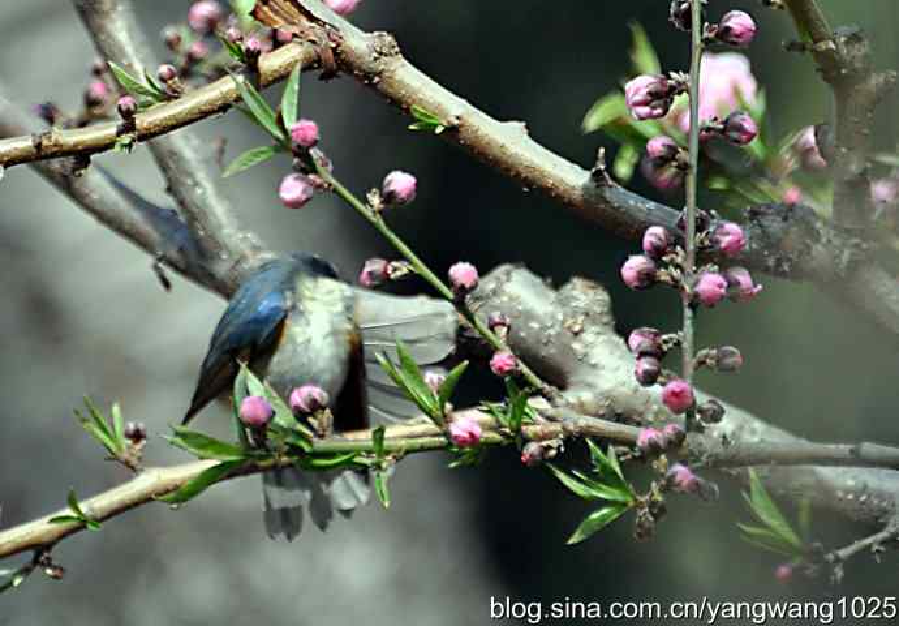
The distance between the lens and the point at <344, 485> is 96.6 cm.
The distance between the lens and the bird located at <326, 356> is 97.9 cm.
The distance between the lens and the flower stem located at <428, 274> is 65.5 cm.
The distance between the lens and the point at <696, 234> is 65.2 cm.
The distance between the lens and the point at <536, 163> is 68.9 cm.
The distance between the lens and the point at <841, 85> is 66.0 cm.
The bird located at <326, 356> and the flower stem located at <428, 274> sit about 32.9 cm from each other.
